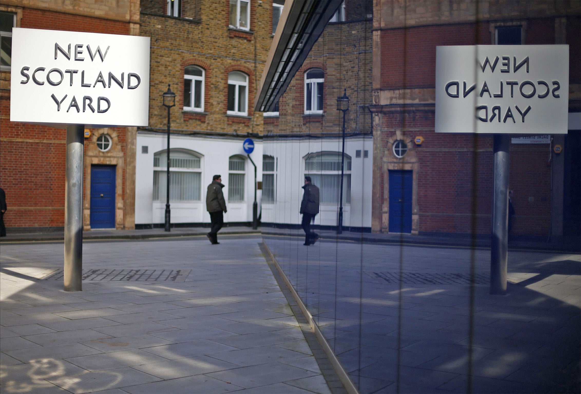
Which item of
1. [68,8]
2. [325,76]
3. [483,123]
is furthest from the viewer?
[68,8]

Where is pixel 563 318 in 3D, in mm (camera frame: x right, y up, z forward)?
(748, -332, 1627)

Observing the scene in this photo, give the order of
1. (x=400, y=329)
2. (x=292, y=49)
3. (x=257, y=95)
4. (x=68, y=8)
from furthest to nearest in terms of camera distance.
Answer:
(x=68, y=8) → (x=257, y=95) → (x=292, y=49) → (x=400, y=329)

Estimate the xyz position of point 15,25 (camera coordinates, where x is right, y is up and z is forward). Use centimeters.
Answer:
(-1002, 626, 2161)

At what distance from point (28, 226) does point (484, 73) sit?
73.1 ft

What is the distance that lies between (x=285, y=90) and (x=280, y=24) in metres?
2.56

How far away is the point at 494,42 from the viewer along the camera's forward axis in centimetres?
181

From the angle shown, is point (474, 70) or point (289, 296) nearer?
point (474, 70)

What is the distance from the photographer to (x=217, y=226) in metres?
18.0

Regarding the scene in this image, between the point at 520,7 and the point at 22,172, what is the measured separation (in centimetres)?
2260

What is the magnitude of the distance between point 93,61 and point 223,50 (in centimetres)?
1849

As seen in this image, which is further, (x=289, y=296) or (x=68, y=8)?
(x=68, y=8)

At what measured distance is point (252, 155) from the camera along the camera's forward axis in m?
28.2

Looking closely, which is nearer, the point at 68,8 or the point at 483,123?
the point at 483,123

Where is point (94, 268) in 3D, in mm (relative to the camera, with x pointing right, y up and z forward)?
(-4010, -1456, 12141)

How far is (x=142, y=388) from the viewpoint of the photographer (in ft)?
14.8

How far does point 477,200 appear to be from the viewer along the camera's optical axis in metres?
1.92

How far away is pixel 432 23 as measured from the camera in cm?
229

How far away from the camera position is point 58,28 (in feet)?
74.2

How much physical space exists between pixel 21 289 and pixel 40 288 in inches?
10.7

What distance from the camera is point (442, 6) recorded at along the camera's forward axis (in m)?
2.21

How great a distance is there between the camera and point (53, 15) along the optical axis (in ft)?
73.1

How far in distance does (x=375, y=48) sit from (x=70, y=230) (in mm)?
7390
